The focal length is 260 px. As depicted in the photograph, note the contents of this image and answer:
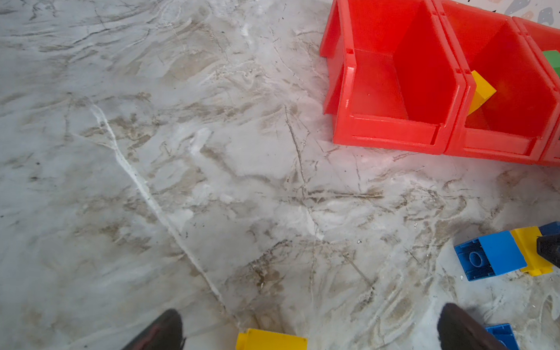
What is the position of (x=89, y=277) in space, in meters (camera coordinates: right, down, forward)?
(-0.131, 0.067, 0.198)

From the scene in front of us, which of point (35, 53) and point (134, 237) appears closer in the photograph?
point (134, 237)

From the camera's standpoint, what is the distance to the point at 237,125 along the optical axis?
271 millimetres

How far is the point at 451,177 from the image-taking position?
276 millimetres

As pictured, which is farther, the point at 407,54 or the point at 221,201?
the point at 407,54

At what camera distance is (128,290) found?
197mm

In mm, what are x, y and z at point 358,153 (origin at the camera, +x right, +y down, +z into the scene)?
(86, -21, 273)

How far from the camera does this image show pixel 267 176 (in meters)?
0.249

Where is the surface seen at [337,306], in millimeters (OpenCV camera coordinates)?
(47, 99, 205)

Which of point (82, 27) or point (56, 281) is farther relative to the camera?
point (82, 27)

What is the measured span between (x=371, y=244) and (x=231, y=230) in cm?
12.5

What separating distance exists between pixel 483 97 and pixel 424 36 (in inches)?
4.12

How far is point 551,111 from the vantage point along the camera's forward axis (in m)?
0.245

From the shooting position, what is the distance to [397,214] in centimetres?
24.7

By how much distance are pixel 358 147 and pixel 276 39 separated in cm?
17.3

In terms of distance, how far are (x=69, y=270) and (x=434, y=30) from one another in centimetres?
38.3

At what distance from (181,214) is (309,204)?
0.109 m

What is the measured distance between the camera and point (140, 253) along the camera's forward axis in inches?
8.21

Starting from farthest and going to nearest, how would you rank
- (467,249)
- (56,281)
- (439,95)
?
(439,95)
(467,249)
(56,281)

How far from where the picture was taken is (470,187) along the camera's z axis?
27.3 centimetres

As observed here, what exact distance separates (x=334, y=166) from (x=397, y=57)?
194mm

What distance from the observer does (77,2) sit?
31.8 centimetres

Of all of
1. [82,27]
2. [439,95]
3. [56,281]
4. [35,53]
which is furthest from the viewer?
[82,27]
